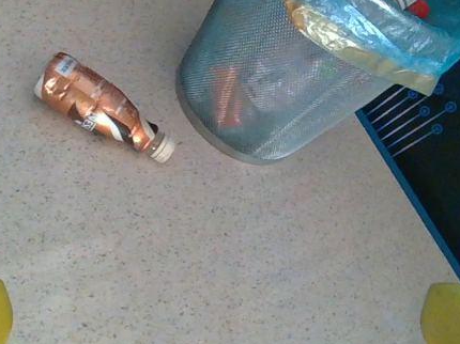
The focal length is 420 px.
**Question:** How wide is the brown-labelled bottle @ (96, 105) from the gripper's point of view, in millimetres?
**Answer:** Maybe 55 millimetres.

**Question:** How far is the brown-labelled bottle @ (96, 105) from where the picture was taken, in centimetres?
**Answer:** 44.2 centimetres from the camera.

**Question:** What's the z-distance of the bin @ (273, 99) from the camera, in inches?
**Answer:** Its depth is about 18.3 inches.

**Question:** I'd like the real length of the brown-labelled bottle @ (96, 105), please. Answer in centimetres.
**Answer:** around 16.2 centimetres

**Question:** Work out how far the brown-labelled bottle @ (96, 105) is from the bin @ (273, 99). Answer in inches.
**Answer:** They're about 7.6 inches apart.

